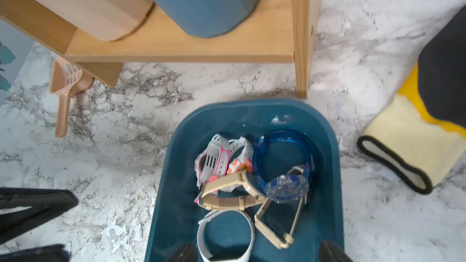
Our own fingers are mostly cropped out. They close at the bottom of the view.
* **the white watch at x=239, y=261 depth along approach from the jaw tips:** 2.2 inches
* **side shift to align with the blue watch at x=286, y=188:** right 1.2 inches
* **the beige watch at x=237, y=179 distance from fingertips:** 3.7 inches
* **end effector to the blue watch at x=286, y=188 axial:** 2.7 inches
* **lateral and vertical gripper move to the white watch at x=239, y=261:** left 0.6 inches and down 3.6 inches
